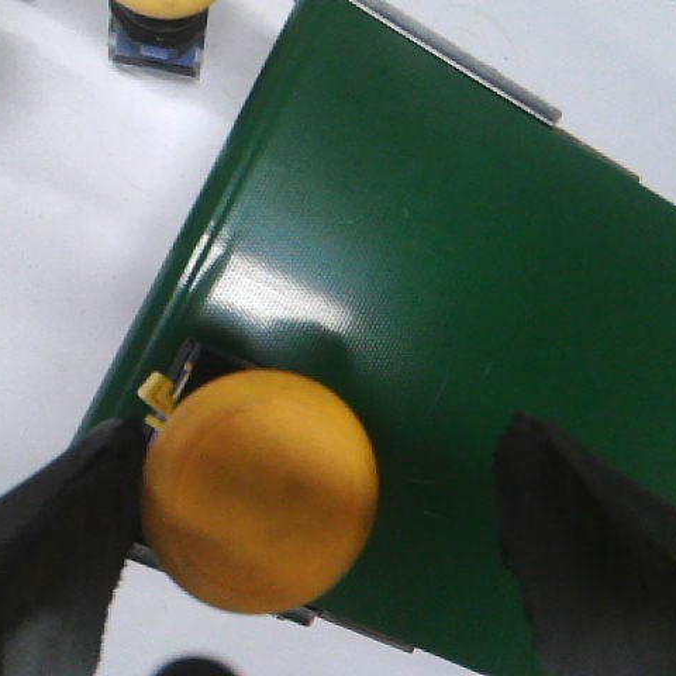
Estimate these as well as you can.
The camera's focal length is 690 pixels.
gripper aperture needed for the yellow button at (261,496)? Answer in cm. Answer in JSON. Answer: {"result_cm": 4.0}
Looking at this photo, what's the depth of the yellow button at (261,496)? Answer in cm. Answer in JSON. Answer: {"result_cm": 11.4}
